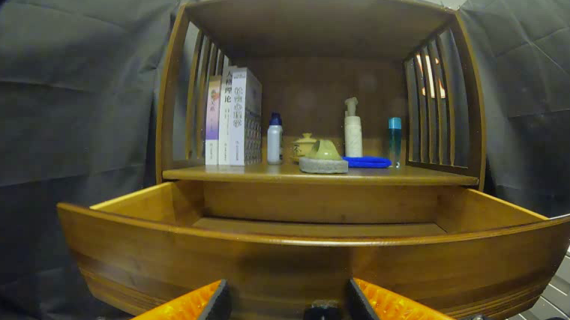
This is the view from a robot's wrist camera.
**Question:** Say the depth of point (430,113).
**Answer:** Somewhere near 50.2 centimetres.

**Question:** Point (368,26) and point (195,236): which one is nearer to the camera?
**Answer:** Point (195,236) sits closer.

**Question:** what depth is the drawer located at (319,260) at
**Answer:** Depth: 13.6 centimetres.

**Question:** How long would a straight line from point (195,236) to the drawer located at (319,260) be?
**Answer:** I get 8.1 centimetres.

